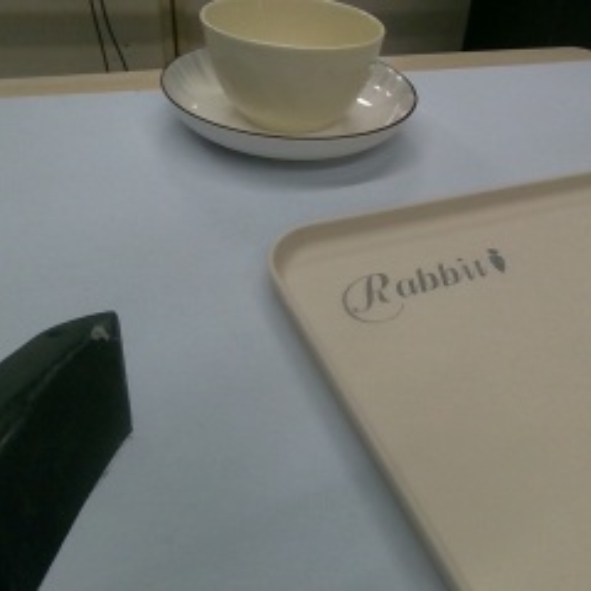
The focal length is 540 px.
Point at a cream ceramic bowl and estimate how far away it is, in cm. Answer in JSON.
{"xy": [272, 75], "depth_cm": 31.9}
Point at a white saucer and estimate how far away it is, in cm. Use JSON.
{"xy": [385, 104], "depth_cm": 40.0}
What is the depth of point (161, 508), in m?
0.17
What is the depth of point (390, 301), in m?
0.26
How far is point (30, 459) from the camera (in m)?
0.06
